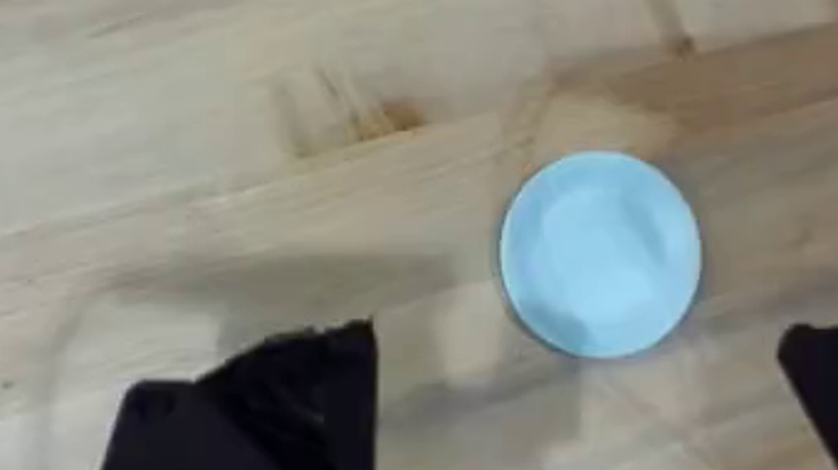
### How much is the width of the plate seen at <599, 241>, in cm?
Approximately 11.4 centimeters.

### How far back from the lens is the plate seen at <599, 241>, in cm?
Looks like 50.3 centimeters.

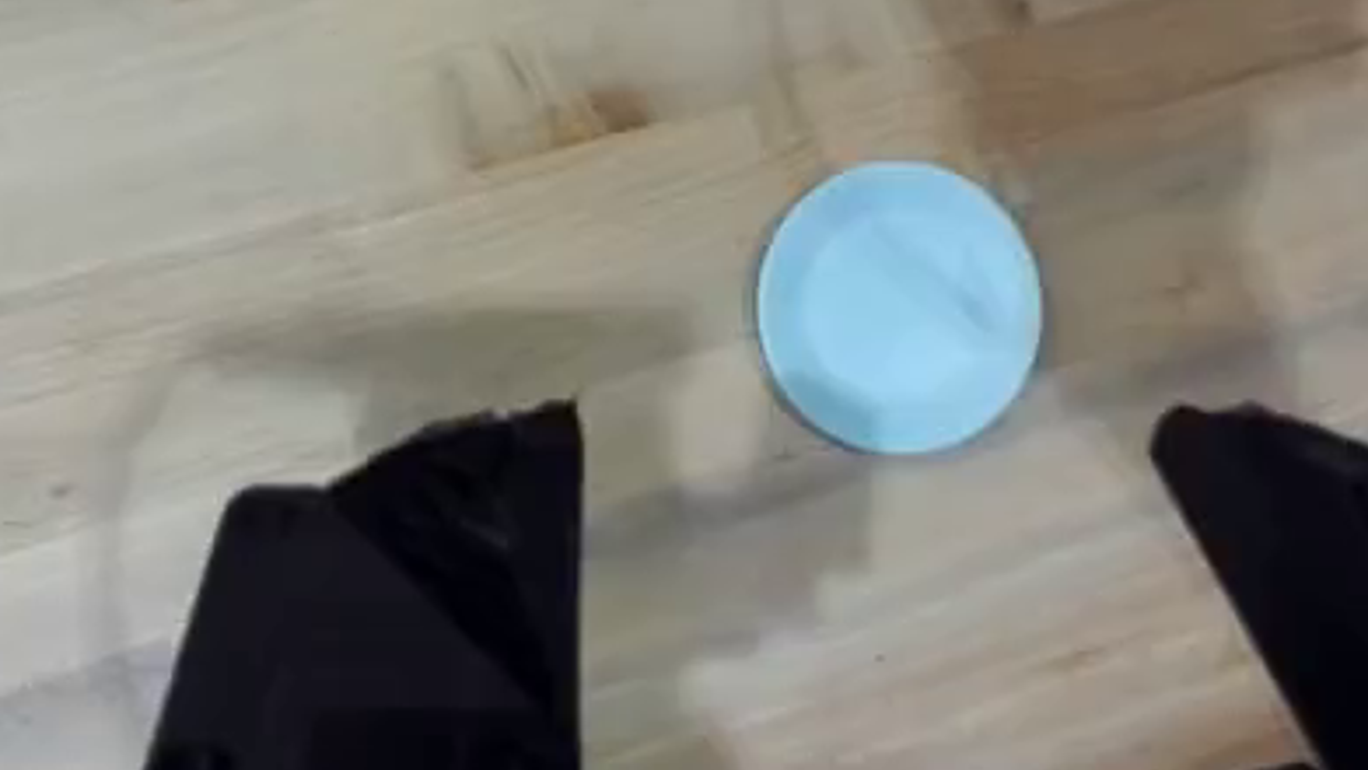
### How much is the width of the blue plate seen at <897, 292>, in cm?
Approximately 11.4 centimeters.

### How far back from the lens is the blue plate seen at <897, 292>, in cm?
Looks like 50.3 centimeters.

